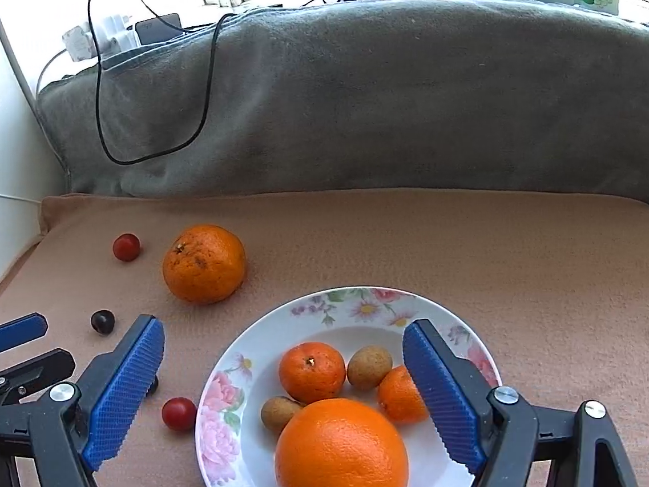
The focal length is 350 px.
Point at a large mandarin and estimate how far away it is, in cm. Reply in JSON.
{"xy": [205, 262], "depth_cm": 27.3}
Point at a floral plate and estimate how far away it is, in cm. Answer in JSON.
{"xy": [222, 404], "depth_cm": 19.9}
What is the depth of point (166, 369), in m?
0.26
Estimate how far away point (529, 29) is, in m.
0.19
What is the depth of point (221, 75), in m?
0.30
